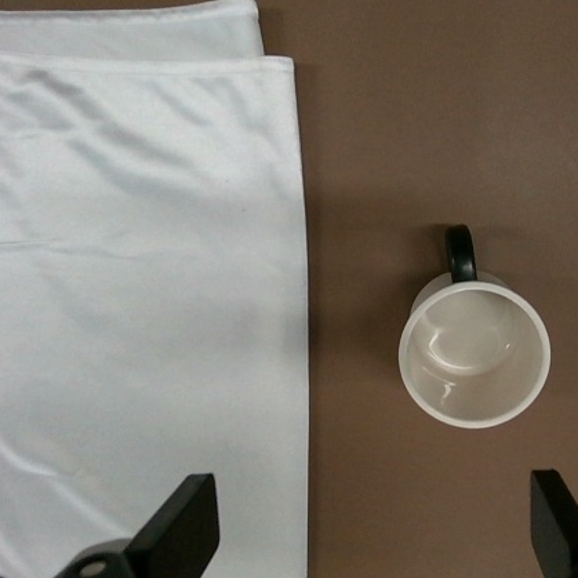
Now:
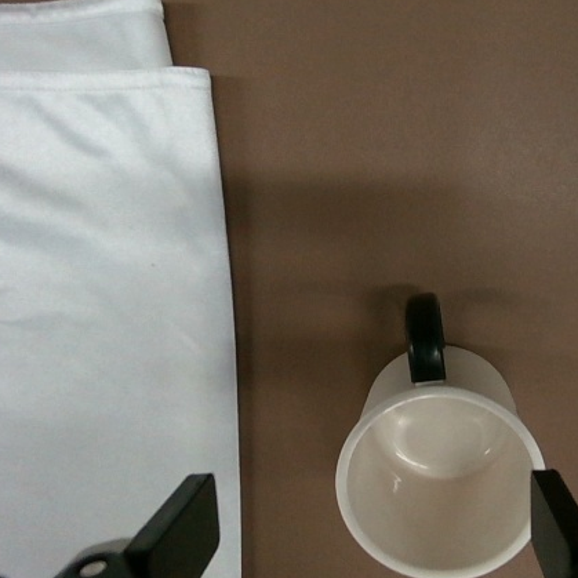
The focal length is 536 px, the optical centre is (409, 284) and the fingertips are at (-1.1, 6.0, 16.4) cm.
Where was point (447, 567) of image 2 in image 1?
[479, 418]
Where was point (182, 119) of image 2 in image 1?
[275, 95]
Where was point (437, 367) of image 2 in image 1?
[472, 272]
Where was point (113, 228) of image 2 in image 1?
[213, 181]
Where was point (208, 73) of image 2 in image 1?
[293, 61]
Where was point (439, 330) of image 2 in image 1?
[471, 249]
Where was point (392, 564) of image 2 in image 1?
[437, 416]
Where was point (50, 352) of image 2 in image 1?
[159, 280]
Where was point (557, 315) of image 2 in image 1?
[556, 245]
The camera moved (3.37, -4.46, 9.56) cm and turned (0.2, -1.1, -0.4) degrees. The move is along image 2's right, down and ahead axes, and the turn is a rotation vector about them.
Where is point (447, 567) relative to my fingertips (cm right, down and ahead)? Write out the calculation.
Match in image 1: (479, 418)
Lens distortion: small
Without the rotation = (479, 418) rotated by (-0.2, 1.1, 0.4) degrees = (489, 421)
Parallax in y = 421 - 567 = -146 px
Pixels from centre = 421 - 284 = 137 px
Depth = (focal length · move down - pixels from centre · move ahead) / parallax = (536 · (-4.46) - 137 · 9.56) / (-146) = (-2390.56 - 1309.72) / (-146) = -3700.28 / (-146) = 25.3 cm
Right of the camera = (x - centre x) · depth / focal length = (447 - 409) · 25.3 / 536 = 1.8 cm
Down from the camera = (y - centre y) · depth / focal length = (567 - 284) · 25.3 / 536 = 13.4 cm
Offset = (right, down, depth) - fingertips = (1.8, 13.4, 25.3) - (-1.1, 6.0, 16.4) = (2.9, 7.4, 8.9) cm
If I closed now, would that point be between the fingertips? no
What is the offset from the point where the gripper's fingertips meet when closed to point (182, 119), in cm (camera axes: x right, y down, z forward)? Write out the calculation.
Match in image 1: (275, 95)
Lens distortion: small
Without the rotation = (275, 95) rotated by (-0.2, 1.1, 0.4) degrees = (287, 97)
Parallax in x = 287 - 182 = 105 px
Pixels from centre = 287 - 409 = -122 px
Depth = (focal length · move right - pixels from centre · move ahead) / parallax = (536 · 3.37 - (-122) · 9.56) / 105 = (1806.32 - (-1166.32)) / 105 = 2972.64 / 105 = 28.3 cm
Right of the camera ≈ -12.2 cm
Down from the camera ≈ -8.9 cm
Offset = (right, down, depth) - fingertips = (-12.2, -8.9, 28.3) - (-1.1, 6.0, 16.4) = (-11.1, -14.9, 11.9) cm
If I closed now, would that point be between the fingertips? no
